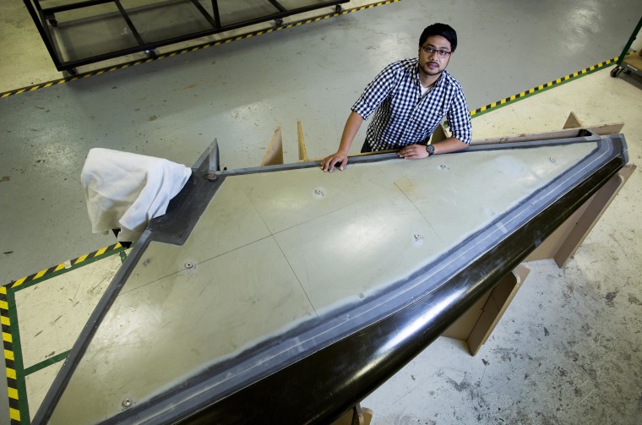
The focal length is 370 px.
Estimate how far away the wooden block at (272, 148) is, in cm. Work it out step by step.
Edge pixels: (277, 126), (279, 164)
Physical span ≈ 21.9 cm
Span in the image = √((279 − 277)² + (164 − 126)²) = 38 px
Distance = focal length × physical span / span in the image = 370 × 21.9 / 38 = 213.2 cm
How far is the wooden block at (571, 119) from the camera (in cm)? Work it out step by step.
Edge pixels: (563, 125), (583, 125)
Physical span ≈ 14.1 cm
Span in the image = 583 − 563 = 20 px
Distance = focal length × physical span / span in the image = 370 × 14.1 / 20 = 260.9 cm
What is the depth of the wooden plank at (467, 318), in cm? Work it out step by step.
Edge pixels: (443, 336), (490, 291)
Physical span ≈ 36.6 cm
Span in the image = √((490 − 443)² + (336 − 291)²) = 65 px
Distance = focal length × physical span / span in the image = 370 × 36.6 / 65 = 208.3 cm
